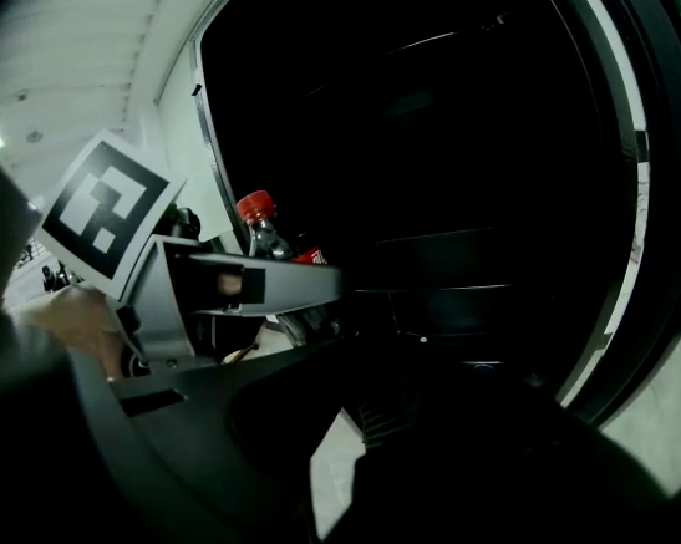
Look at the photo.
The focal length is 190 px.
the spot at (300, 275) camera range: 11cm
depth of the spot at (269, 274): 10cm
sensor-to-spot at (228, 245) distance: 161cm
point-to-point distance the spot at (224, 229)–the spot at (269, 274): 159cm
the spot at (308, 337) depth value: 16cm
